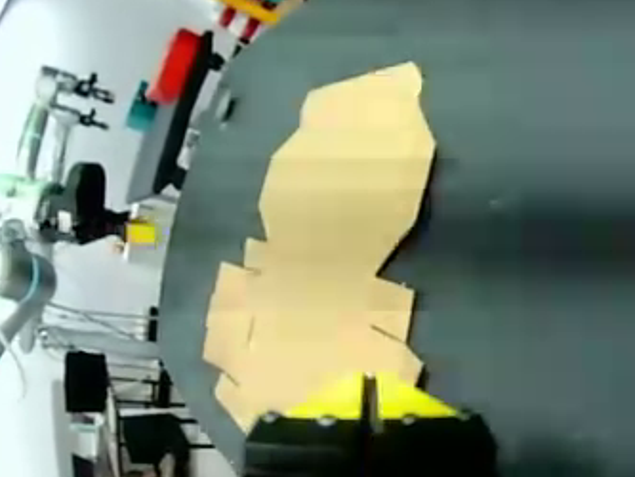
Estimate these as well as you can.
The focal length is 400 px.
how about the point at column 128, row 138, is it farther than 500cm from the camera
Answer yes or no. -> no
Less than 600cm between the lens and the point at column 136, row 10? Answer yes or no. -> yes
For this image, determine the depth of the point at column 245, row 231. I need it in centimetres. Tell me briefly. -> Relative to the camera, the point at column 245, row 231 sits at a depth of 54cm.
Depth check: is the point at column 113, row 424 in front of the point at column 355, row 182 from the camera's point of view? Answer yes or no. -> no
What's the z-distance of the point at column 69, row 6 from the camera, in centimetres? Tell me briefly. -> The estimated depth of the point at column 69, row 6 from the camera is 245cm.
